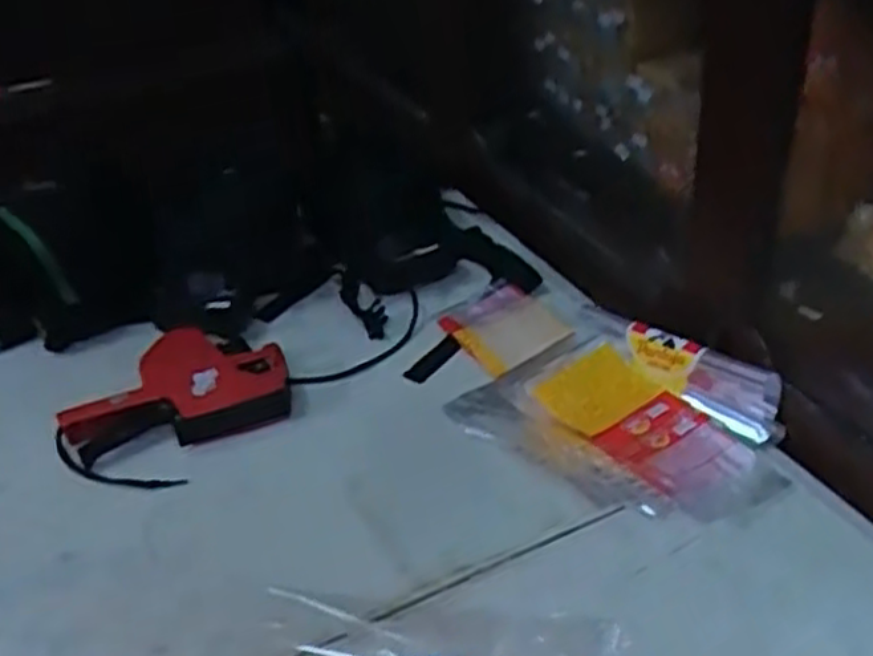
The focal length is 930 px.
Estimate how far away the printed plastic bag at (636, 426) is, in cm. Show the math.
Opposite edges: (502, 374), (788, 485)
True size: about 27.7 cm
Size in pixels = sqrt((788 - 502)^2 + (485 - 374)^2) = 307 px
Depth = focal length * true size / size in pixels = 930 * 27.7 / 307 = 83.9 cm
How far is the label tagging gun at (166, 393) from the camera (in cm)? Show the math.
Opposite edges: (56, 421), (287, 363)
True size: about 23.8 cm
Size in pixels = sqrt((287 - 56)^2 + (421 - 363)^2) = 238 px
Depth = focal length * true size / size in pixels = 930 * 23.8 / 238 = 93.0 cm
